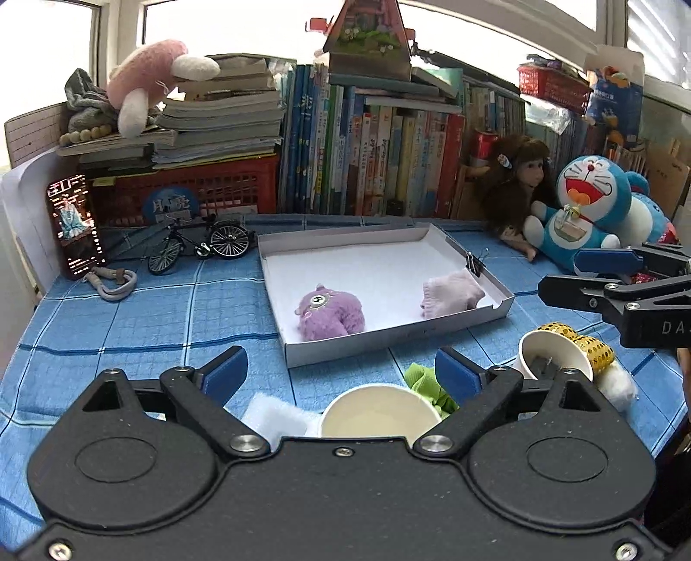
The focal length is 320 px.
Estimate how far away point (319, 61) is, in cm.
45.7
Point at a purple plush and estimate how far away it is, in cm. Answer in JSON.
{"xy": [331, 314], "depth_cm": 33.4}
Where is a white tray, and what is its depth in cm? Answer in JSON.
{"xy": [497, 309], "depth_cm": 37.3}
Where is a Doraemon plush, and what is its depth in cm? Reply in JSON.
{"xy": [592, 207], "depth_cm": 44.9}
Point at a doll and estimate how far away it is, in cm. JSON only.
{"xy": [516, 190], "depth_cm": 56.0}
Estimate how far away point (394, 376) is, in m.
0.308
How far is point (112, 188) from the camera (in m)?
0.429
